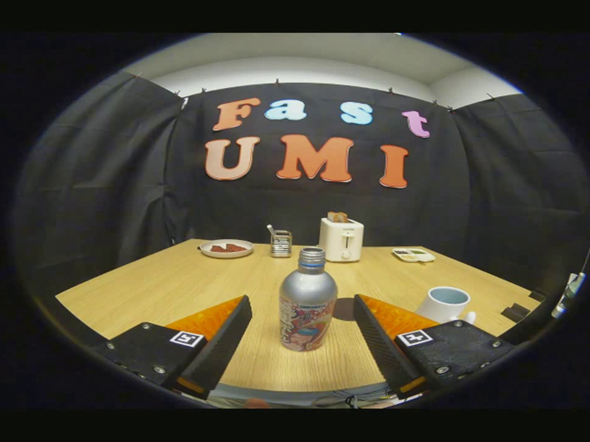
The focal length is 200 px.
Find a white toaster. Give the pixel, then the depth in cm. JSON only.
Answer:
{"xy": [342, 239], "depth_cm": 59.2}

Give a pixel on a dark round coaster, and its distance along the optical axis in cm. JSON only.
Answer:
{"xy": [346, 309], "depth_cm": 31.8}

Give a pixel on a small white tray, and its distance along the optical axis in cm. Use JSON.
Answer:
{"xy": [413, 254], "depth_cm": 64.6}

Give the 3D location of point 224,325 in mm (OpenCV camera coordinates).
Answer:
(-39, 66, 93)

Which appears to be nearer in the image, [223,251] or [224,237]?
[223,251]

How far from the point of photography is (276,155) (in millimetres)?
812

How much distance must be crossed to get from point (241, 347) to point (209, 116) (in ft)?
3.462

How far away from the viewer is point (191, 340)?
0.218 feet

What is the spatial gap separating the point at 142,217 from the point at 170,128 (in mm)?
551

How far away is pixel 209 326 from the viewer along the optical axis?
90 mm

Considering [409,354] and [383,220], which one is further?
[383,220]

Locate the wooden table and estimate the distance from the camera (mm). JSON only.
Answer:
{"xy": [163, 289], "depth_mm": 345}

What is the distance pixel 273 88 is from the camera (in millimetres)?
767

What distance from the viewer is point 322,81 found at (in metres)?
0.758

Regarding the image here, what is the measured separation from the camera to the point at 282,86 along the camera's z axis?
0.764m

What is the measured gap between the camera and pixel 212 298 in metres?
0.338

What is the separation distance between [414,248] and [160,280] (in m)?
0.879

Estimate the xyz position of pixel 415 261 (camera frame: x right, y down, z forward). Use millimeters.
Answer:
(406, 151, 578)

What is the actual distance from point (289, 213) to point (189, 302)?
594mm

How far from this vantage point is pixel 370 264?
57.3 cm

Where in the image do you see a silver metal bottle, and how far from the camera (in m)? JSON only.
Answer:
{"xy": [308, 301], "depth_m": 0.184}

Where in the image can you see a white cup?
[445, 304]
